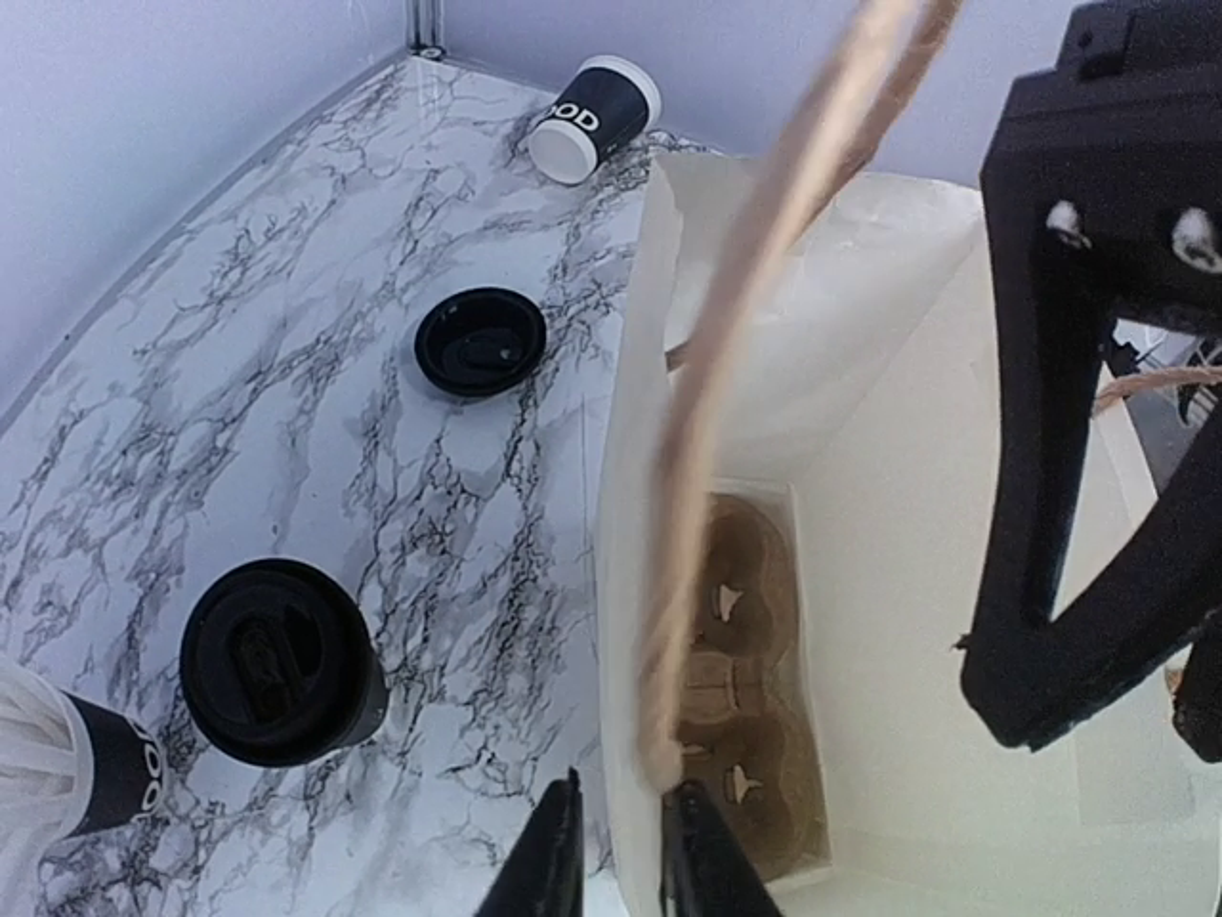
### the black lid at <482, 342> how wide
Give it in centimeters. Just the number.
8.9

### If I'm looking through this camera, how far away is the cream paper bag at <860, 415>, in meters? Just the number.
0.296

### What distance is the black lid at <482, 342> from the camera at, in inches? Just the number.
17.2

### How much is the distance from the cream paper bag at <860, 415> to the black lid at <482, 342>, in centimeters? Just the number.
26.3

